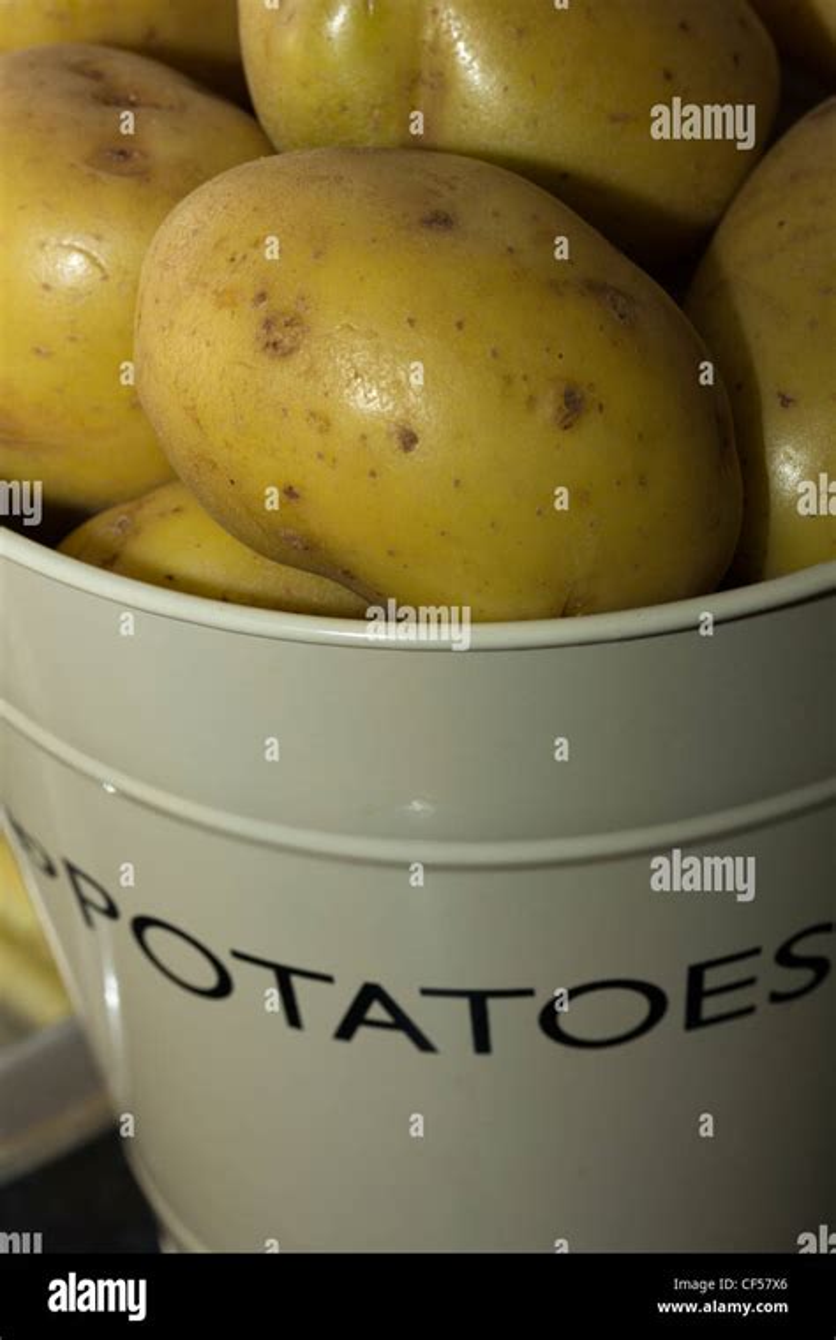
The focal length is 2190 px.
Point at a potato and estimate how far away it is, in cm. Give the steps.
Position in the image: (432, 388)
Edge pixels: (147, 261), (734, 526)
Size in the image = √((734 − 147)² + (526 − 261)²) = 644 px
Actual size ≈ 10.2 cm
Distance from the camera = focal length × actual size / size in the image = 2190 × 10.2 / 644 = 34.7 cm
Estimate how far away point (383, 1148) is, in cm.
41.0
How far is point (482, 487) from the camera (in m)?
0.34
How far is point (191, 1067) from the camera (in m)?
0.42
